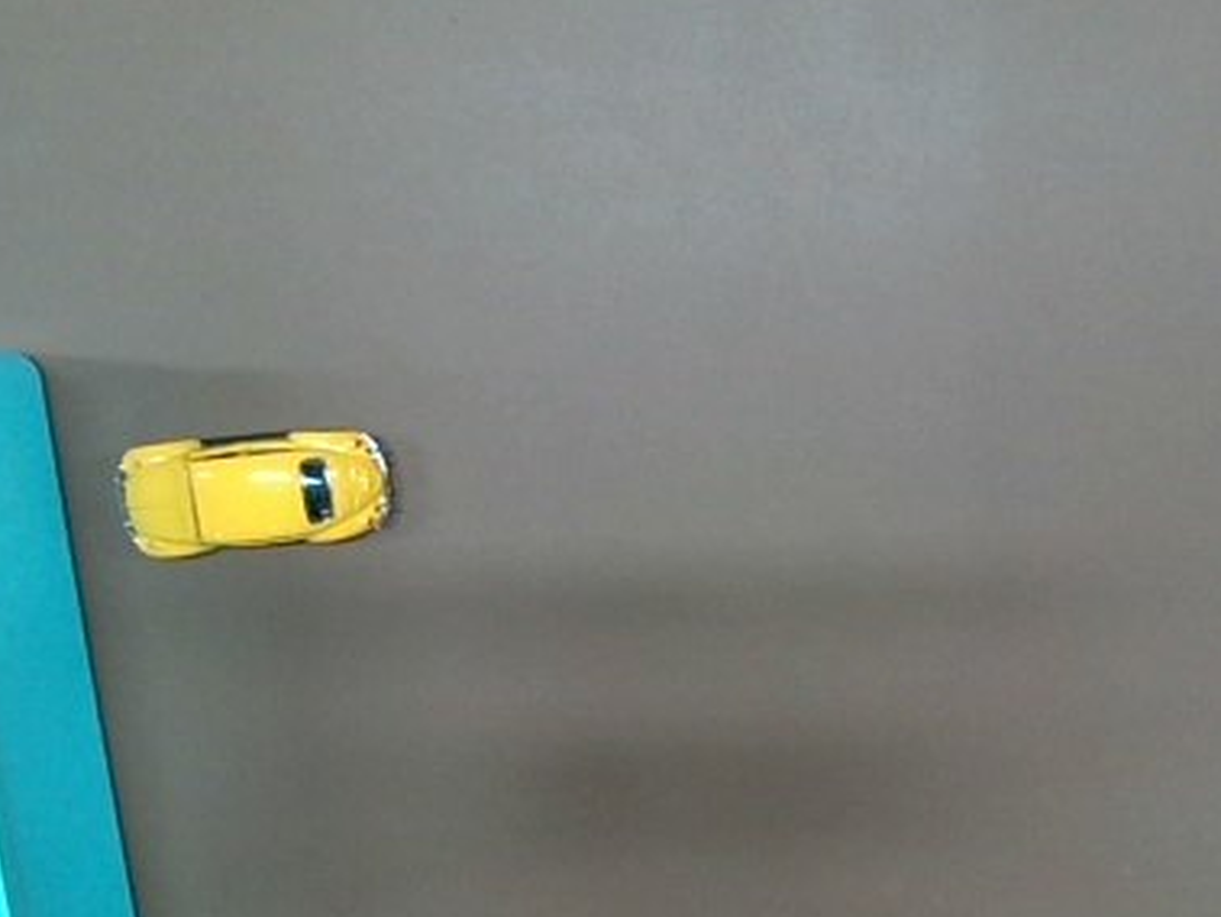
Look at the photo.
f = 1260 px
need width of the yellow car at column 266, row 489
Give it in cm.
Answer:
4.3 centimetres
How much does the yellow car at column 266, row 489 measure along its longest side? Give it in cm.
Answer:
10.8 centimetres
